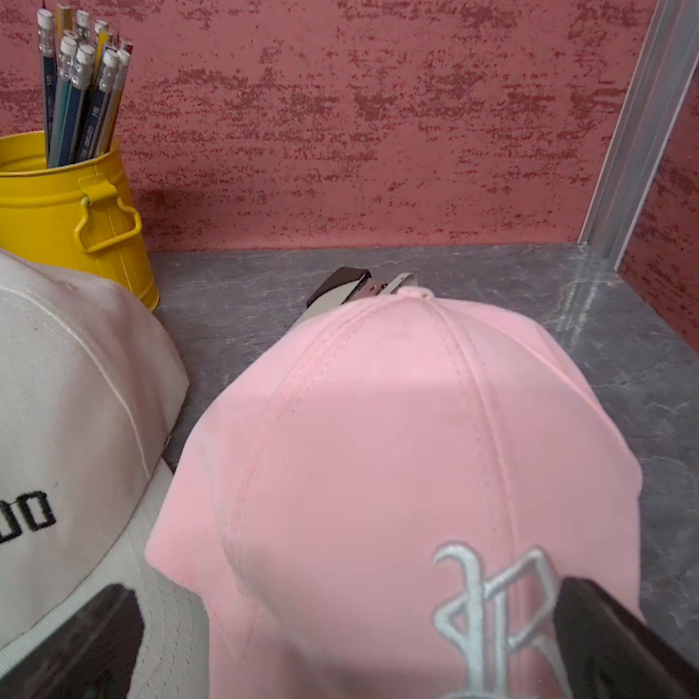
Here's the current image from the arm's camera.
With respect to the gripper, is the emblem at (491, 627) located on the left or on the right?
Answer:
Right
Along the approach vector, what's the offset from the TCP to the emblem at (491, 627)?
Answer:
About 8 millimeters
To line the tool tip up with the emblem at (491, 627), do you move up or down in the image?
Answer:
Down
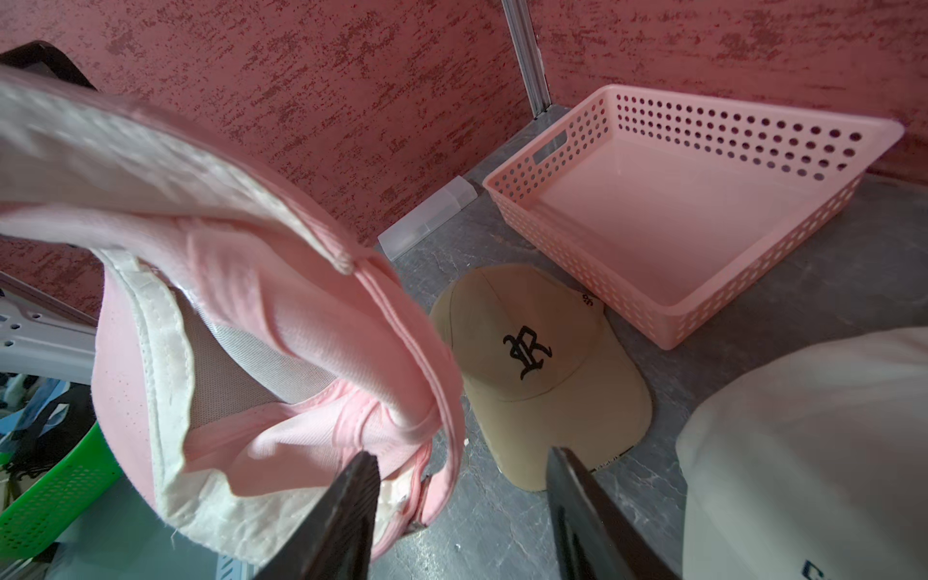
With respect to the gripper, is the tan cap located on the left or on the right?
Answer:
Right
Along the approach vector, what's the offset from the TCP to the tan cap?
Answer:
About 194 millimeters
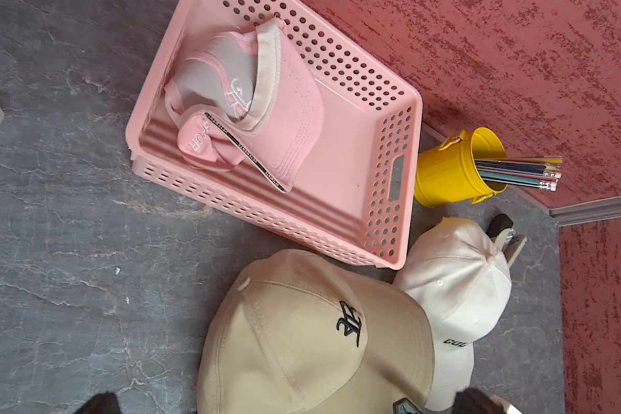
With respect to the gripper, is the pink basket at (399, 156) located on the left or on the right?
Answer:
Right
Along the approach vector, what's the offset from the TCP to the tan baseball cap?
Answer:
About 169 millimeters
